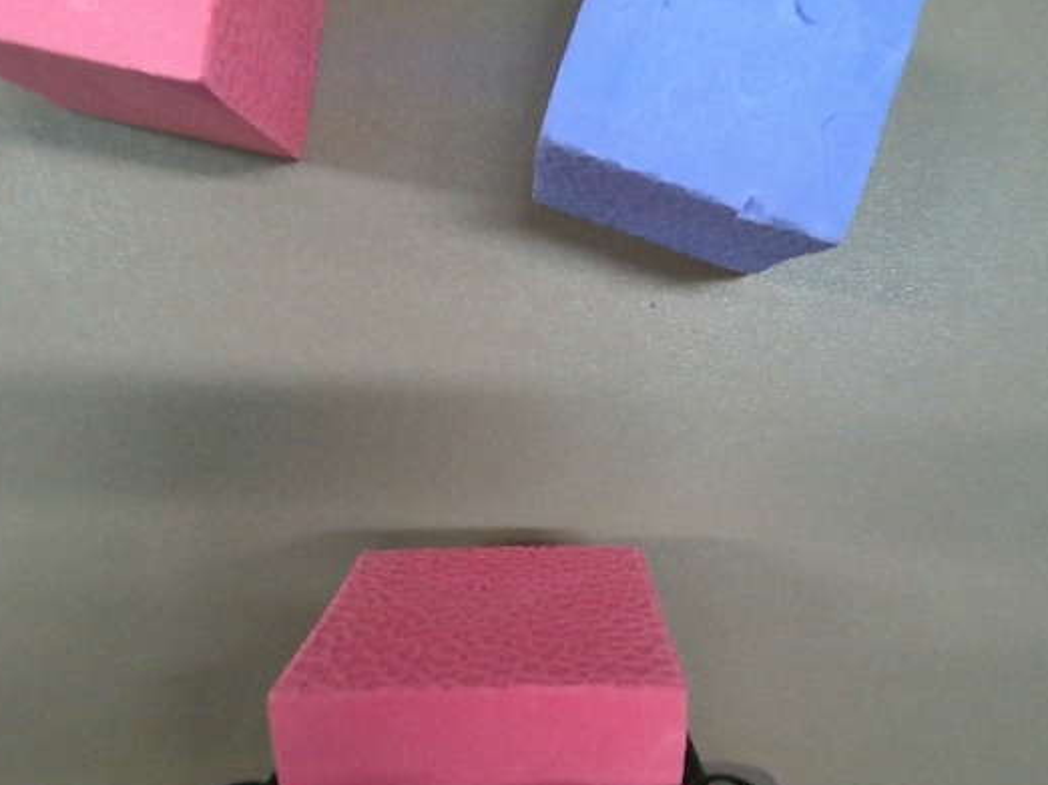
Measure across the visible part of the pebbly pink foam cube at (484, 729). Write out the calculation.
True span: about 5.7 cm
Opposite edges: (272, 729), (685, 729)
Apparent span = 685 - 272 = 413 px
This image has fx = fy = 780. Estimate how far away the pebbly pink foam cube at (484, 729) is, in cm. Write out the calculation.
Depth = focal length * true span / apparent span = 780 * 5.7 / 413 = 10.8 cm
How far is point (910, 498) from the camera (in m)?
0.204
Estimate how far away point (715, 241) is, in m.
0.169
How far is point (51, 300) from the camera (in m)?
0.191
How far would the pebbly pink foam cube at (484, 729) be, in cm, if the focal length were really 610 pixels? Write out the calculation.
Depth = focal length * true span / apparent span = 610 * 5.7 / 413 = 8.4 cm
